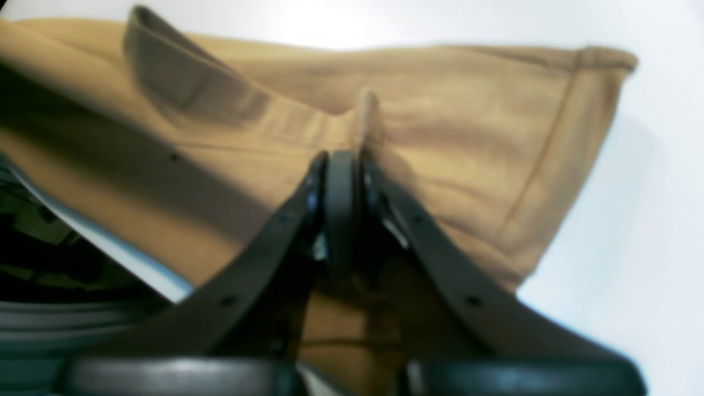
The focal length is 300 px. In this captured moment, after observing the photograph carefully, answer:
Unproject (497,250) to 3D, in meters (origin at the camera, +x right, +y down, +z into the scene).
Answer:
(0.063, 0.023, 0.130)

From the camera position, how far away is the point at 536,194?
0.435 feet

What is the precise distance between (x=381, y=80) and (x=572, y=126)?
3.68 inches

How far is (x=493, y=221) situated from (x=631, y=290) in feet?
0.204

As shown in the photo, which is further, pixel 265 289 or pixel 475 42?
pixel 475 42

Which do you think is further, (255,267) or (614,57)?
(614,57)

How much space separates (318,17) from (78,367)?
221mm

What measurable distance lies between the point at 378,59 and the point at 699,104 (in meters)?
0.152

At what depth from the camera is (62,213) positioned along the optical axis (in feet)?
0.534

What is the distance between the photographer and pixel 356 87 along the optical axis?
16.2 centimetres

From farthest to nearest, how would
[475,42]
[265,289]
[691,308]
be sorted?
[475,42] → [691,308] → [265,289]

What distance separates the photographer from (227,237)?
0.487ft

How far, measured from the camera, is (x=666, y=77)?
0.466 feet

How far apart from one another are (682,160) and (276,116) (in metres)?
0.192

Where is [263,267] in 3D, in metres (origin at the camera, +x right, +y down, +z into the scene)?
(-0.020, 0.015, 0.066)

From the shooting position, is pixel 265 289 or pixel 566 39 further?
pixel 566 39

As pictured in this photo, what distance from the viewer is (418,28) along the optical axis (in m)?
0.183

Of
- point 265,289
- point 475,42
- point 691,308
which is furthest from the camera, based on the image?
point 475,42

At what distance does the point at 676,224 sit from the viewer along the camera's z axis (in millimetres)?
126

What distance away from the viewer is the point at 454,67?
0.512 feet

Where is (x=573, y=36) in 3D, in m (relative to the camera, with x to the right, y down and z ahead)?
(0.115, -0.085, 0.155)

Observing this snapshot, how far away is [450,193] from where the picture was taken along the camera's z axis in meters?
0.139

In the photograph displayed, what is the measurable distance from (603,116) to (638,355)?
4.03 inches
